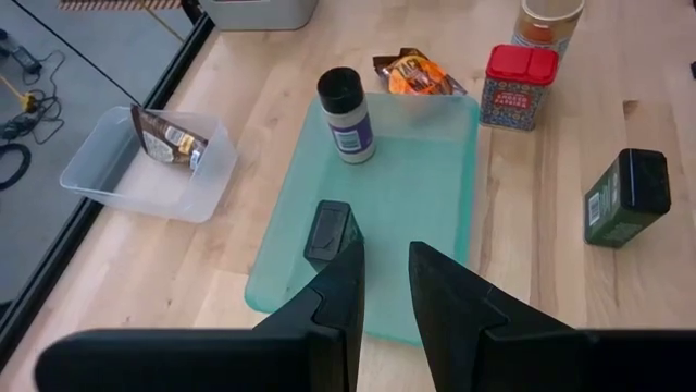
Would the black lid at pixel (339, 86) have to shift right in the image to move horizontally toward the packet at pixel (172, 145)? no
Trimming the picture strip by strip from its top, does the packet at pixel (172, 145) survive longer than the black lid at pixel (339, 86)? yes
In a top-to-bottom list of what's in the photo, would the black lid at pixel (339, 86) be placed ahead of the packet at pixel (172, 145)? yes
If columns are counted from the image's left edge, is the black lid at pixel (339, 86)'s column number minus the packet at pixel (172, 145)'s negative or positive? positive
